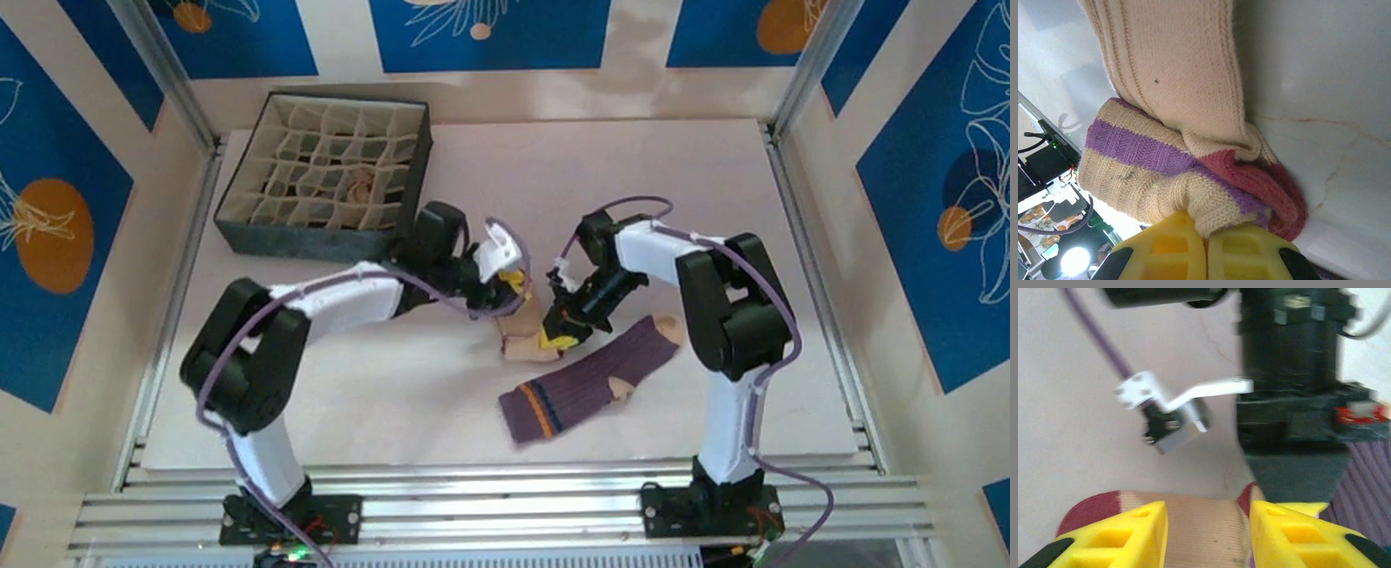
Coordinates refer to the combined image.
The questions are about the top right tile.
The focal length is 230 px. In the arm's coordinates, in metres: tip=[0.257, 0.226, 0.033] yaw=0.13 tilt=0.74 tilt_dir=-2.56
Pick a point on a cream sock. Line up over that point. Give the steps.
Cream sock: at (1175, 76)
Spot straight below the gripper: (1238, 185)
Offset right in the picture ≈ -0.020 m
Offset up in the picture ≈ 0.054 m
Picture right, in the arm's axes = (cos(yaw), sin(yaw)) = (cos(0.13), sin(0.13)) = (0.992, 0.130)
Picture up, in the arm's axes = (-sin(yaw), cos(yaw)) = (-0.130, 0.992)
Move = offset right · picture right + offset up · picture up = -0.020 · (0.992, 0.130) + 0.054 · (-0.130, 0.992) = (-0.027, 0.051) m
Goal = tip + move = (0.257, 0.226) + (-0.027, 0.051) = (0.230, 0.277) m
Distance to move = √((-0.027)² + 0.051²) = 0.058 m
Lined up before the move (within 0.02 m)? 0.058 ≥ 0.02, so no
